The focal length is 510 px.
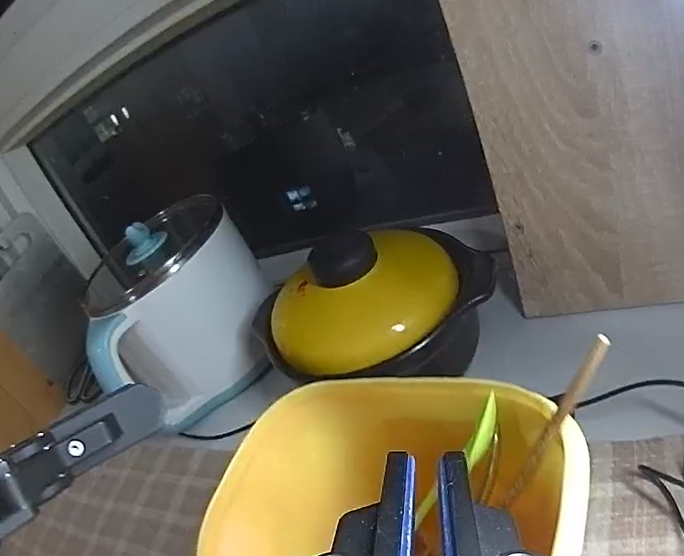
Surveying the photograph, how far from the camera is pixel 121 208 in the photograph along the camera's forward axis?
0.664 meters

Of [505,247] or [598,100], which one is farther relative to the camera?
[505,247]

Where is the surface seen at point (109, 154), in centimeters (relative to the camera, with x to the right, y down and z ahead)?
(-30.6, -16.4, 60.7)

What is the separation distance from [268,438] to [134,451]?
34.2 centimetres

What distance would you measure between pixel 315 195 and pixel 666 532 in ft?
1.519

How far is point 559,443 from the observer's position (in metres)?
0.155

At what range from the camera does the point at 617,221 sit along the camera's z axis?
1.077 ft

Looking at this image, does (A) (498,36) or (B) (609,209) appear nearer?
(A) (498,36)

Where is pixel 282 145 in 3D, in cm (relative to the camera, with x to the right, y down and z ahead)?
(-6.5, -14.1, 53.0)

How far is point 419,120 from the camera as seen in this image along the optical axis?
46.5 centimetres

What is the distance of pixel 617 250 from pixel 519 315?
0.337 ft

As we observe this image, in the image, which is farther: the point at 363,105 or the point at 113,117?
the point at 113,117

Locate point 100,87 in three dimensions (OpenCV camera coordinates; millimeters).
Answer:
(-293, -229, 535)

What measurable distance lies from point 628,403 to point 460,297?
138mm

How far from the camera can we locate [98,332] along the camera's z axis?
0.410 metres

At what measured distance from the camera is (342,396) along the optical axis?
0.724 ft

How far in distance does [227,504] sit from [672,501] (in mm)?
242

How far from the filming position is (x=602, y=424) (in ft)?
0.963

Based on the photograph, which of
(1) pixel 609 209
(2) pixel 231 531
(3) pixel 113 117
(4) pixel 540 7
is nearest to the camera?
(2) pixel 231 531

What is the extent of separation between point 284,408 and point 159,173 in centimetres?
46.9

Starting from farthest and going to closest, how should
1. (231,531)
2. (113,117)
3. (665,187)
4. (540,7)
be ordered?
(113,117)
(665,187)
(540,7)
(231,531)

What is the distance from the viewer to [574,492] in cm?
13.8

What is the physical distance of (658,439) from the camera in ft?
0.866
